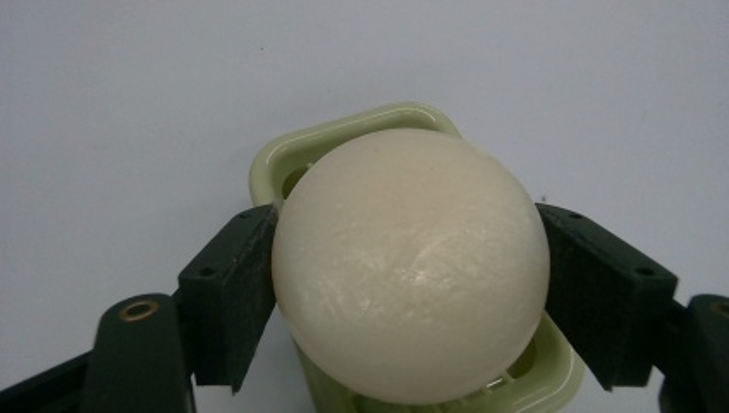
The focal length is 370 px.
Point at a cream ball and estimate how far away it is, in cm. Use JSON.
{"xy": [411, 250], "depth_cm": 7.3}
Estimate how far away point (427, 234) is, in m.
0.074
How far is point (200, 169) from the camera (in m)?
0.176
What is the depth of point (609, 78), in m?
0.209
